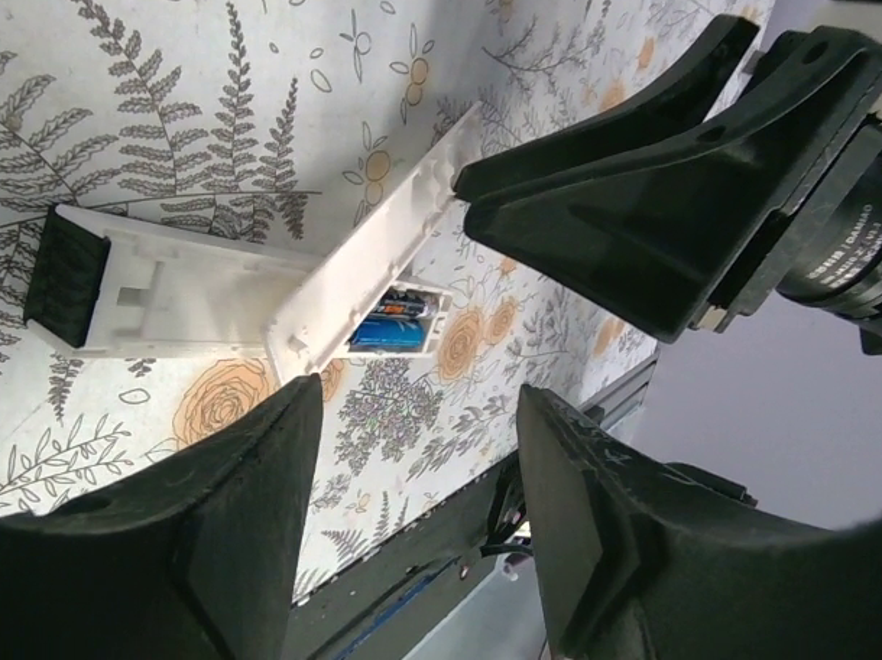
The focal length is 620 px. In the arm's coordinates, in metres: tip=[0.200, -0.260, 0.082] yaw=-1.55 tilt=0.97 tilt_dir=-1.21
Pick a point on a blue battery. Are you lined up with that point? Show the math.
Blue battery: pixel (385, 334)
Going straight down, the gripper lands at: (304, 339)
Offset right in the picture ≈ 0.046 m
Offset up in the picture ≈ -0.029 m
Picture right, in the arm's axes = (cos(yaw), sin(yaw)) = (cos(-1.55), sin(-1.55)) = (0.021, -1.000)
Picture up, in the arm's axes = (-sin(yaw), cos(yaw)) = (1.000, 0.021)
Move = offset right × picture right + offset up × picture up = 0.046 × (0.021, -1.000) + (-0.029) × (1.000, 0.021) = (-0.028, -0.047) m
Goal = tip + move = (0.200, -0.260) + (-0.028, -0.047) = (0.172, -0.307) m
Length of the move = √((-0.028)² + (-0.047)²) = 0.055 m
Lined up (within 0.02 m)? 0.055 ≥ 0.02, so no
